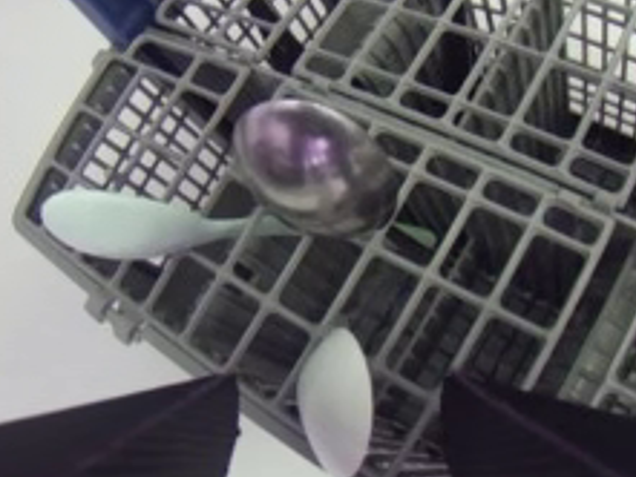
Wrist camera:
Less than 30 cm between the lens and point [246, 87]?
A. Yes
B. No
A
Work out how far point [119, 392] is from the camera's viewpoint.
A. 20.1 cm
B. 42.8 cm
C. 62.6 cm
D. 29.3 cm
D
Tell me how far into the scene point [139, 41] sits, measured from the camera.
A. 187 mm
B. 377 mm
A
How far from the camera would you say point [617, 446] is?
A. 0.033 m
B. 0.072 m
B
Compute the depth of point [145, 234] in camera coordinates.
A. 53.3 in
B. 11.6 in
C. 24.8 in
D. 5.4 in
D
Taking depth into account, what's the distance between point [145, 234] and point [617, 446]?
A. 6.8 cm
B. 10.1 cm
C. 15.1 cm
B
